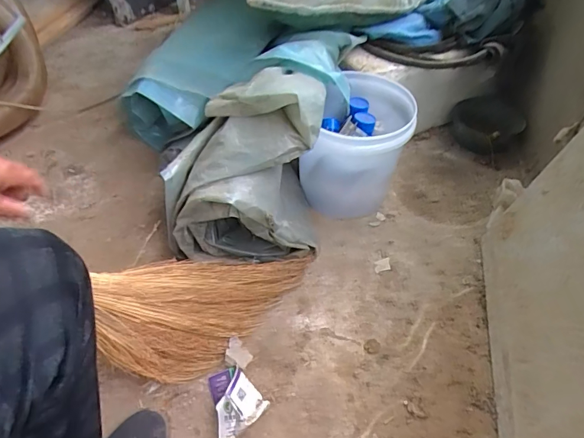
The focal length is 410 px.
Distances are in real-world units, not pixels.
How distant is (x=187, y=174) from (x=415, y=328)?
0.497m

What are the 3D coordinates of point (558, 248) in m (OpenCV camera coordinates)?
(0.399, 0.045, 0.614)

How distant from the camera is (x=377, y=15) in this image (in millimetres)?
797

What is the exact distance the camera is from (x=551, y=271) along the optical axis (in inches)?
24.07

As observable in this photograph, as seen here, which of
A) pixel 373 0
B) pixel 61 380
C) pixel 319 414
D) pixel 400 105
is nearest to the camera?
pixel 61 380

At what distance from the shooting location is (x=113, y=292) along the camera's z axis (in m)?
0.618

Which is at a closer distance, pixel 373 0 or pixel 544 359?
pixel 544 359

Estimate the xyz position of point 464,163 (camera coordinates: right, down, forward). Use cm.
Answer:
(42.7, -13.7, 101.2)

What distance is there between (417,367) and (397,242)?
0.870 feet

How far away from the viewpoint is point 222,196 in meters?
0.655

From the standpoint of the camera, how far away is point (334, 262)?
83.5 cm

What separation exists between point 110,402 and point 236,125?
0.495 metres

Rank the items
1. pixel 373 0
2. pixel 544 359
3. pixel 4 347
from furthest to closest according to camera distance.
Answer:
pixel 373 0 > pixel 544 359 > pixel 4 347

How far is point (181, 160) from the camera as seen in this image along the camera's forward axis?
0.729 meters

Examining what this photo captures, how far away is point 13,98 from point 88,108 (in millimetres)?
177

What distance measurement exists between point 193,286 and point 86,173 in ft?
1.692

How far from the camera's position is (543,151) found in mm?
925

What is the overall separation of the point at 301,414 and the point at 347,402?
77mm

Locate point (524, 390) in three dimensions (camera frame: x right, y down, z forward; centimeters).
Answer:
(33.6, 24.9, 59.4)

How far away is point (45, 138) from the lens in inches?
44.37

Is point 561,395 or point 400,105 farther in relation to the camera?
point 400,105

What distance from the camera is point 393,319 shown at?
760 millimetres

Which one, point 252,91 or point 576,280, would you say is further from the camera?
point 252,91
